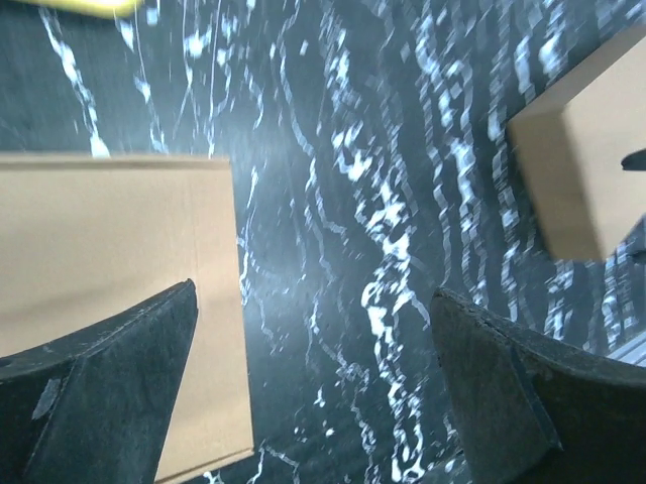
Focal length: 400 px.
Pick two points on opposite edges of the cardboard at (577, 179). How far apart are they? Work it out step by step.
Physical span ≈ 22.5 cm
Endpoints: (577, 66), (577, 259)
Span in pixels = 259 - 66 = 193 px
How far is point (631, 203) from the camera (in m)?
0.44
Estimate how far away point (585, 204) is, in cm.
40.8
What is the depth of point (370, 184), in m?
0.34
